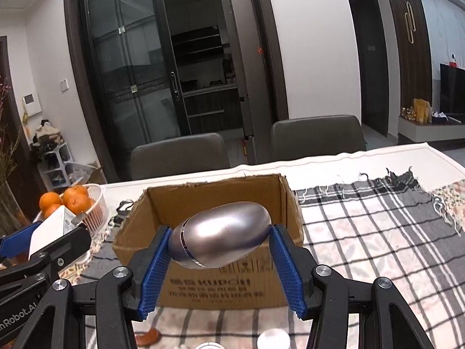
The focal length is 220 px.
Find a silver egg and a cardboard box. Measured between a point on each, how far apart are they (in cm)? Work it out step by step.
Silver egg: at (218, 236), depth ≈ 9.0 cm
Cardboard box: at (247, 283), depth ≈ 23.7 cm
Gap across the image ≈ 11.0 cm
Depth gap = 23.7 − 9.0 = 14.7 cm
Distance = √(gap across the image² + depth gap²) = √(11.0² + 14.7²) = 18.4 cm
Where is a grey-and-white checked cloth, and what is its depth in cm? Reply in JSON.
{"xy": [381, 226], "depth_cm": 35.3}
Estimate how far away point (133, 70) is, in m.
1.447
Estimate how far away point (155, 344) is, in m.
0.241
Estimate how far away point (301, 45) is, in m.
1.197
